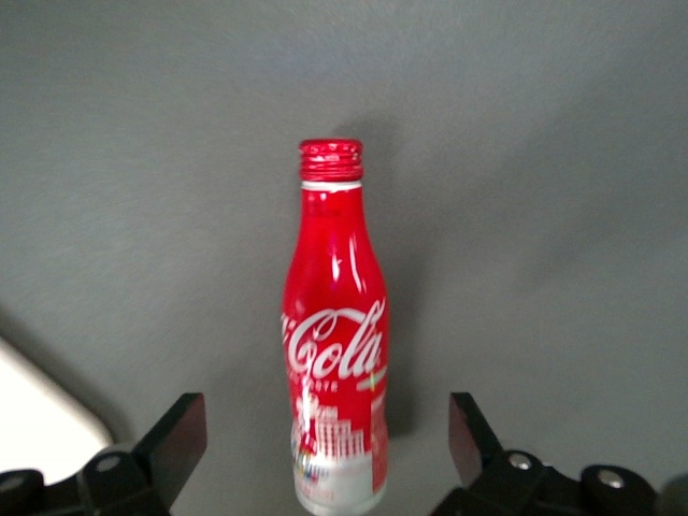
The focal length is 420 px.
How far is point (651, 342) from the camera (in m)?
0.237
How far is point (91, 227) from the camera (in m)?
0.213
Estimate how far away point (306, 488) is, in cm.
20.1
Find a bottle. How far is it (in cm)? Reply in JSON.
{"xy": [335, 316], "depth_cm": 16.6}
